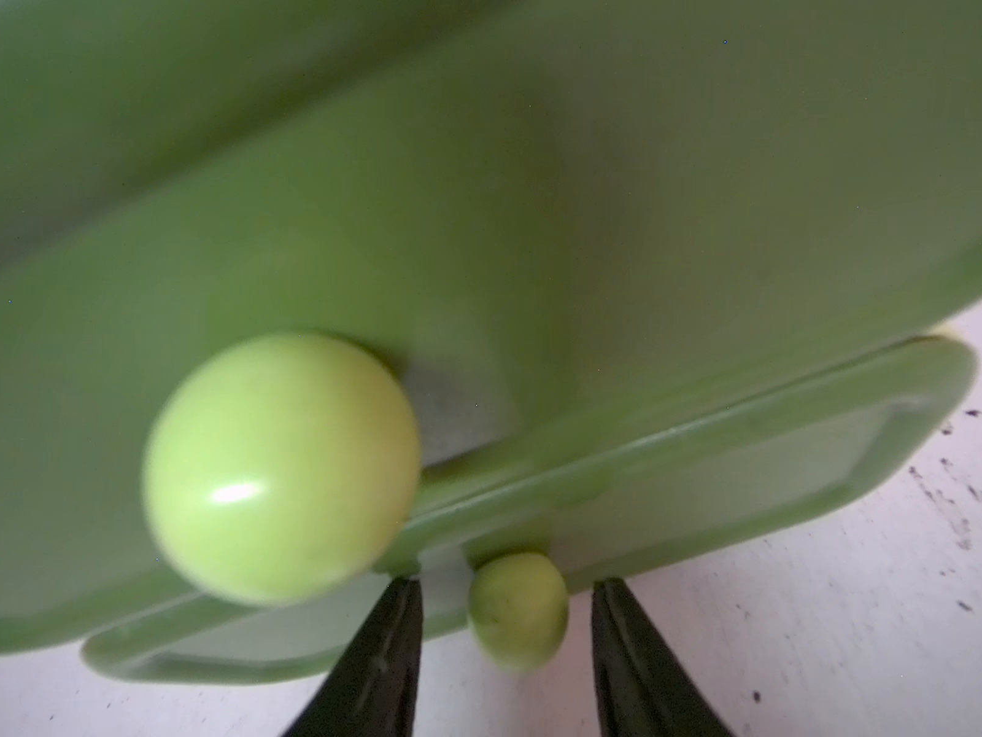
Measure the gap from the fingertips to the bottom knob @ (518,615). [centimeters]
0.6cm
